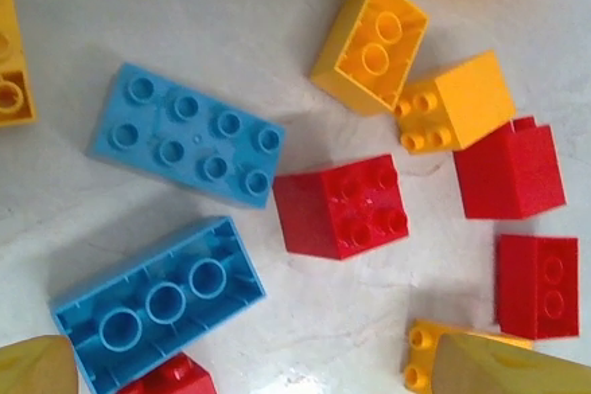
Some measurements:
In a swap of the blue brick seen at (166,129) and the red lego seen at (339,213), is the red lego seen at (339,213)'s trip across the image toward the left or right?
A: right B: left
B
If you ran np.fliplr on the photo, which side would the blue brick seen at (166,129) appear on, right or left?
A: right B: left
A
